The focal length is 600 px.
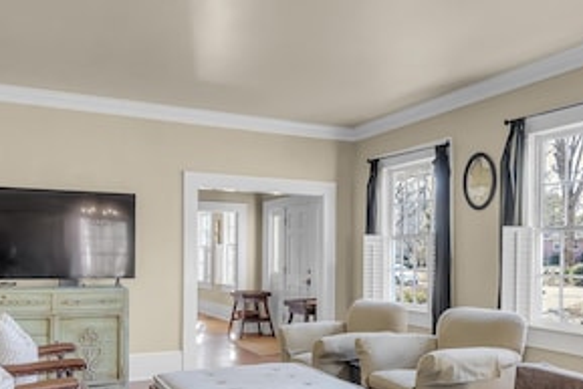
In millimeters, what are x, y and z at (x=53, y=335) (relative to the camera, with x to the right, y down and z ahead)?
(-1921, 1162, 4855)

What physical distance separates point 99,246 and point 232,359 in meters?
2.26

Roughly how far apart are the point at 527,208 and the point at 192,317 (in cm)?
327

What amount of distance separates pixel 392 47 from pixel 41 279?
3494 mm

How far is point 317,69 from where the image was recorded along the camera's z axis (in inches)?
183

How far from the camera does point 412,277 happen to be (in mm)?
5860

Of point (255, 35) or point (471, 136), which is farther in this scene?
point (471, 136)

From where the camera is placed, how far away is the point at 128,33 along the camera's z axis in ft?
13.1

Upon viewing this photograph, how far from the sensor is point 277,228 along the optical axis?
9.63 m

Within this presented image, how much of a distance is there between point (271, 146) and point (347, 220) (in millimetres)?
1210

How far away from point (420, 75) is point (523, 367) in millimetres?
2986

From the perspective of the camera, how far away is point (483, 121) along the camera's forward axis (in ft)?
16.3

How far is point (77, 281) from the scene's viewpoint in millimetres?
5308

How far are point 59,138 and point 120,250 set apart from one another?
3.71 ft

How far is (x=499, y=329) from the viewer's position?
3.81 meters

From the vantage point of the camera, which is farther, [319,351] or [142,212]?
[142,212]

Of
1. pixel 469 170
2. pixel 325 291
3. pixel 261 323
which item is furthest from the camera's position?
pixel 261 323

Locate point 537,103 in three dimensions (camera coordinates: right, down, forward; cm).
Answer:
(184, -66, 443)

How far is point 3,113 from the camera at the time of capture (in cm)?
533

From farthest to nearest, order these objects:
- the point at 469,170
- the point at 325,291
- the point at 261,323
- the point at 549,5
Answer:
the point at 261,323 > the point at 325,291 > the point at 469,170 > the point at 549,5

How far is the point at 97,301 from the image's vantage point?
5021mm

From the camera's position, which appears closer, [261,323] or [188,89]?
[188,89]

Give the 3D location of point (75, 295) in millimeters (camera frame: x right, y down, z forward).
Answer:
(-1769, 849, 4957)
